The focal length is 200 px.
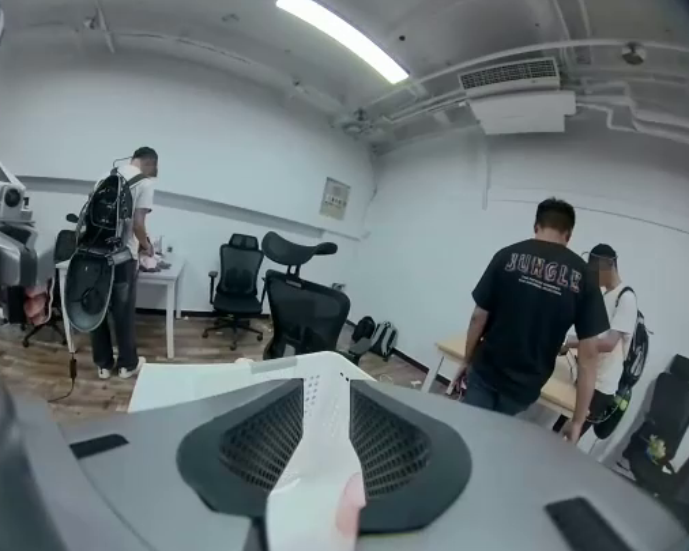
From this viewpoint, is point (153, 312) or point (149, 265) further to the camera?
point (153, 312)

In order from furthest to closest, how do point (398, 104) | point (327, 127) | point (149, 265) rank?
point (327, 127), point (398, 104), point (149, 265)

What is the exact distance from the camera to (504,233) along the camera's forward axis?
6.418 feet

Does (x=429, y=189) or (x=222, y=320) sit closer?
(x=222, y=320)

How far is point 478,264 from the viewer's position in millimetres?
2157

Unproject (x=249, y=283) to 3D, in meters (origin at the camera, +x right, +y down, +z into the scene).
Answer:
(-1.144, 0.099, 2.338)

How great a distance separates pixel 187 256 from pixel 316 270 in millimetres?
1874

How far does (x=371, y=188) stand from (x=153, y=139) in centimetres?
326.4

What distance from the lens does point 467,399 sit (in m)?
0.85

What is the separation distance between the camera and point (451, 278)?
2.39 metres

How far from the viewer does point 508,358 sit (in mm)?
693

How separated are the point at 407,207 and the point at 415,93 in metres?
1.52

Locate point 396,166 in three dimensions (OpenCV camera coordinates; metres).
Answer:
(0.879, -1.776, 3.129)

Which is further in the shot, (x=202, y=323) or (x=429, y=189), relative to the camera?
(x=429, y=189)

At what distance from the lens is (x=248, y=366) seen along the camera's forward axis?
0.27m

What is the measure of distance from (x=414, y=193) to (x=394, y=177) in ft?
1.79

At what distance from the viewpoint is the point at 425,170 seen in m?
2.74

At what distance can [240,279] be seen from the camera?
227.2cm

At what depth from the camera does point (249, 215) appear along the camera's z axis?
242.9 centimetres

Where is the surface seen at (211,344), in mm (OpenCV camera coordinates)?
(-1368, 728, 1827)

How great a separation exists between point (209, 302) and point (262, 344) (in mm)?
961

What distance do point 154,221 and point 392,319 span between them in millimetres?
3347

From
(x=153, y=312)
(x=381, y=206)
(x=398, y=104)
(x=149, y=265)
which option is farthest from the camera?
(x=381, y=206)
